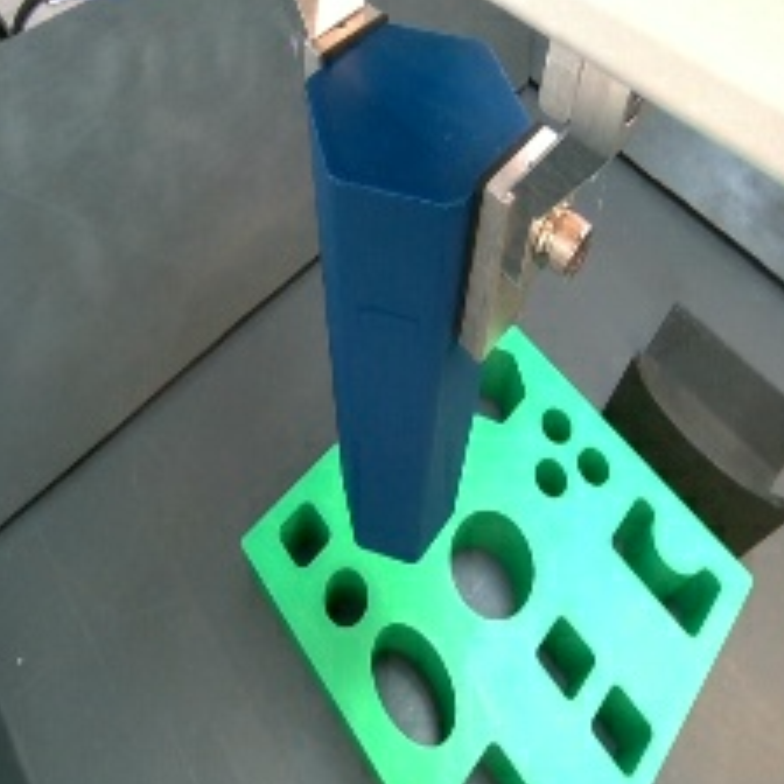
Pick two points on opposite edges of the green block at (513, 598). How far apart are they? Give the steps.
Actual size ≈ 22.9 cm
Endpoints: (362, 741), (648, 472)
Size in pixels = √((648 - 362)² + (741 - 472)²) = 393 px
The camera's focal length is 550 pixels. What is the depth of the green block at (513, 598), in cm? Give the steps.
Depth = focal length × actual size / size in pixels = 550 × 22.9 / 393 = 32.0 cm
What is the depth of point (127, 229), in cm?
41.0
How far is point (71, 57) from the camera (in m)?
0.38
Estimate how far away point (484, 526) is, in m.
0.37
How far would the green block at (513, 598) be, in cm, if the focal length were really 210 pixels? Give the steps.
Depth = focal length × actual size / size in pixels = 210 × 22.9 / 393 = 12.2 cm
